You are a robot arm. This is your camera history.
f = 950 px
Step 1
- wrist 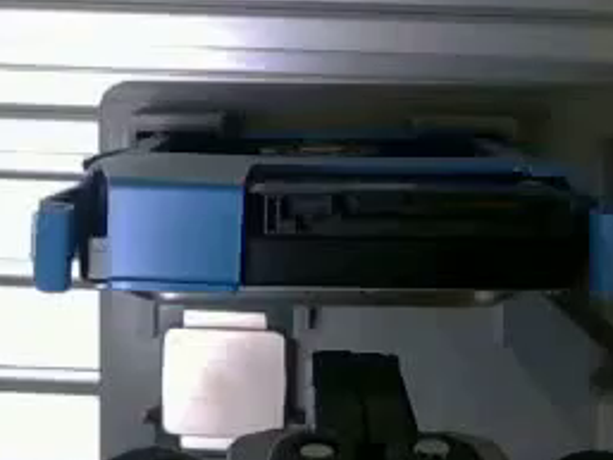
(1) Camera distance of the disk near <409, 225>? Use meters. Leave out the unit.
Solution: 0.188
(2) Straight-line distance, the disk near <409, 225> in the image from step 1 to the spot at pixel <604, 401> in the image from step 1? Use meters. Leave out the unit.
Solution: 0.061
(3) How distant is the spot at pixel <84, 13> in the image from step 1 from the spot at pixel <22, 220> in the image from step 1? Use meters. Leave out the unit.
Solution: 0.078
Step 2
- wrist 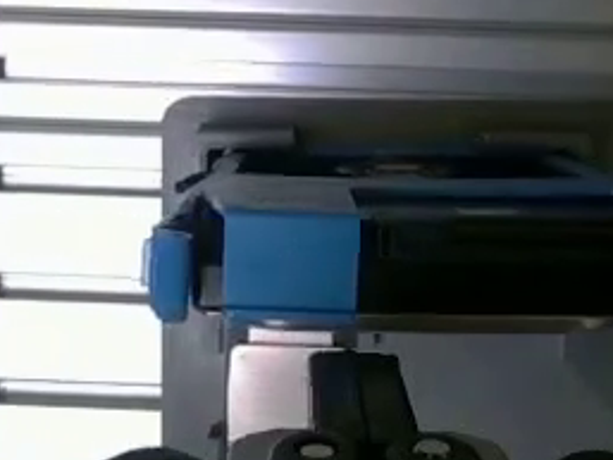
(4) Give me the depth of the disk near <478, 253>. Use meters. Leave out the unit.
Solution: 0.187
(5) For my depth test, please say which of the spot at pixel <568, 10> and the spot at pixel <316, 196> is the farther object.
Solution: spot at pixel <568, 10>
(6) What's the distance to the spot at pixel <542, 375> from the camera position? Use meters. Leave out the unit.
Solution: 0.345
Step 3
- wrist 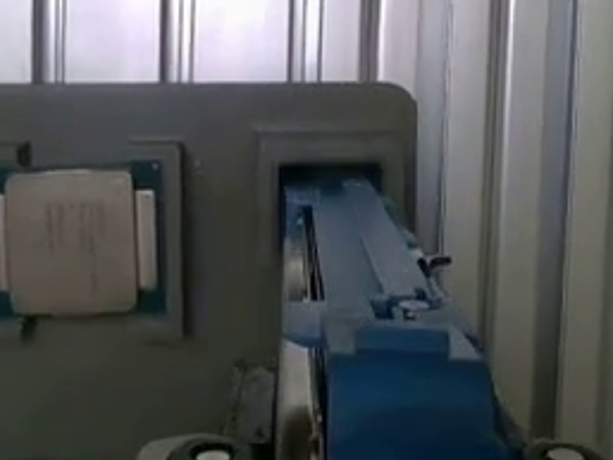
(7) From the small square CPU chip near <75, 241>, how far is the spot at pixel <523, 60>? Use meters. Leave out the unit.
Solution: 0.145
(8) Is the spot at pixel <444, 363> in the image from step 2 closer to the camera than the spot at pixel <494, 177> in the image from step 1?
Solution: No
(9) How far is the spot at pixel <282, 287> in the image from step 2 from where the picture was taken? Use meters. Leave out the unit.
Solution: 0.184
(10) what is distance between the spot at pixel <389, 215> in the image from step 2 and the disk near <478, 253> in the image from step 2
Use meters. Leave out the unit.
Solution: 0.019
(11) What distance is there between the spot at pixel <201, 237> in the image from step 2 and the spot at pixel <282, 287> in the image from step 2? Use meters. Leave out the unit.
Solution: 0.019
